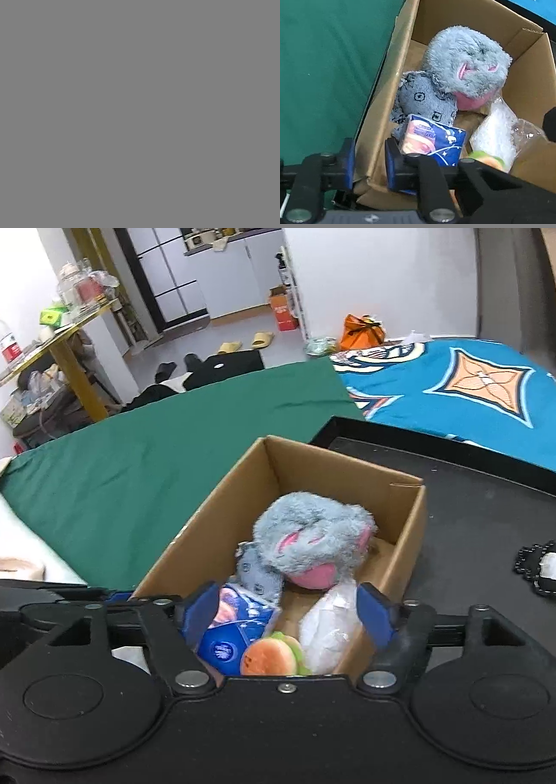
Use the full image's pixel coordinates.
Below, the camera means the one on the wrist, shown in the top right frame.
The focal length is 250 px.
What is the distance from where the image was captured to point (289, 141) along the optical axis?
20.9cm

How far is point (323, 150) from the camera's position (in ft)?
0.71

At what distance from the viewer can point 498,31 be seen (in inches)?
9.79

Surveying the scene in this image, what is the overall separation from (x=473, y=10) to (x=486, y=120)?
0.361 feet

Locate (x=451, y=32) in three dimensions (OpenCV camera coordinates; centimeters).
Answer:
(3.3, -7.1, 21.5)

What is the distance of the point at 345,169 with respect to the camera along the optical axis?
98 mm

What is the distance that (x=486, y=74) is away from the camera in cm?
21.0

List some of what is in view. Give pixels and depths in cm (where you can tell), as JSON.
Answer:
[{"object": "grey patterned pouch", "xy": [423, 97], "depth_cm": 21.3}, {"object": "clear plastic bag", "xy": [499, 129]}, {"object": "cardboard box", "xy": [397, 77], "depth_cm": 14.1}, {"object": "blue tissue pack", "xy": [435, 139], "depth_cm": 19.6}]

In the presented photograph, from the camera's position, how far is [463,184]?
9.2 cm

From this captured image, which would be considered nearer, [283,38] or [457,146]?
[457,146]

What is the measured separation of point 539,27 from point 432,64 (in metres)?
0.14

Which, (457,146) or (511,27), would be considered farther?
(511,27)

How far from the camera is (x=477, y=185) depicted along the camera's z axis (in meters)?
0.08

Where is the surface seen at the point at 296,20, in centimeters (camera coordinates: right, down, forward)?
(-15.3, -11.6, 27.0)

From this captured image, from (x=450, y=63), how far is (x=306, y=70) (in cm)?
15.5

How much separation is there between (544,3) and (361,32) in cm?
43.3

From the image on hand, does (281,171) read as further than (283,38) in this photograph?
No

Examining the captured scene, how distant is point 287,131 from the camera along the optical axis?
21.2 cm
